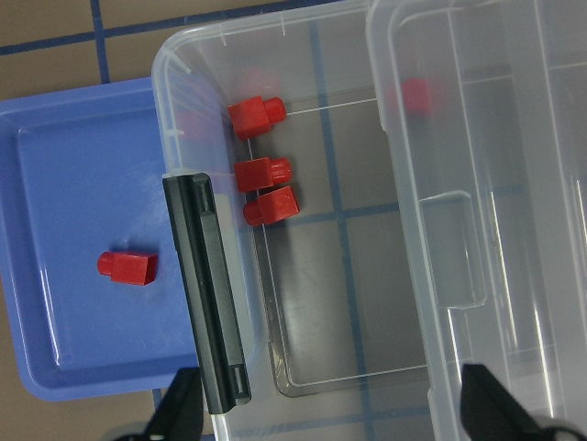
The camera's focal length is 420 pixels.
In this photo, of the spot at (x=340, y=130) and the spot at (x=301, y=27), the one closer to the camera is the spot at (x=301, y=27).
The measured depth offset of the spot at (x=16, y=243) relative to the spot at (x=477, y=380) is 13.3 inches.
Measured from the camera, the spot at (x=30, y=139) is 19.0 inches away.
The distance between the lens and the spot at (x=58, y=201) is 19.2 inches.
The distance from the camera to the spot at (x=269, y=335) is 19.1 inches.
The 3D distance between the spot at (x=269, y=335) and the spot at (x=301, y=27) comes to 12.8 inches.
